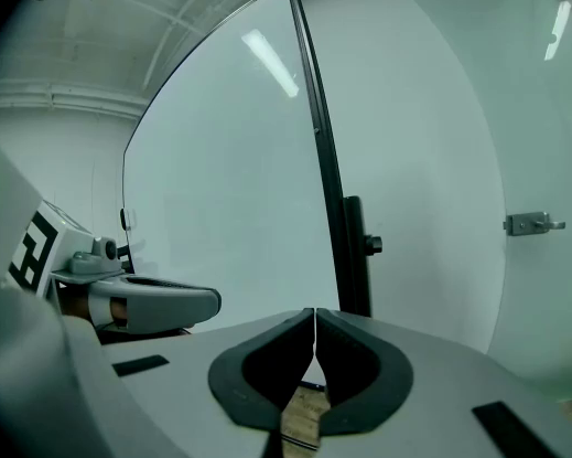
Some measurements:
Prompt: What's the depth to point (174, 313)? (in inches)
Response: 4.2 in

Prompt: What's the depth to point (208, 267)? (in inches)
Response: 13.4 in

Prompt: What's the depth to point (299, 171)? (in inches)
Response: 8.0 in

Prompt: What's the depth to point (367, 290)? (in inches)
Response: 6.8 in

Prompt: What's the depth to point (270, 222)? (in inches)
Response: 9.4 in

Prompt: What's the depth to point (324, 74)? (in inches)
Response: 6.6 in

